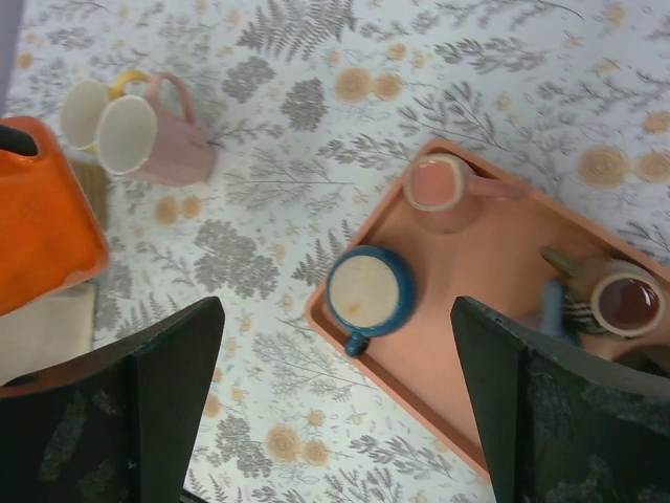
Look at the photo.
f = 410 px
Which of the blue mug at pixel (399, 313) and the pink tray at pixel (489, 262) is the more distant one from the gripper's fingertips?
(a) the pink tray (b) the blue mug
(a) the pink tray
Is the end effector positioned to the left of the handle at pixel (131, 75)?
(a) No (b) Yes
(a) No
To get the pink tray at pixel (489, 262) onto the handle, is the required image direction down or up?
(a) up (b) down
(a) up
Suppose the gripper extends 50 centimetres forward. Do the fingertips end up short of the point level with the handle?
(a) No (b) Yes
(a) No
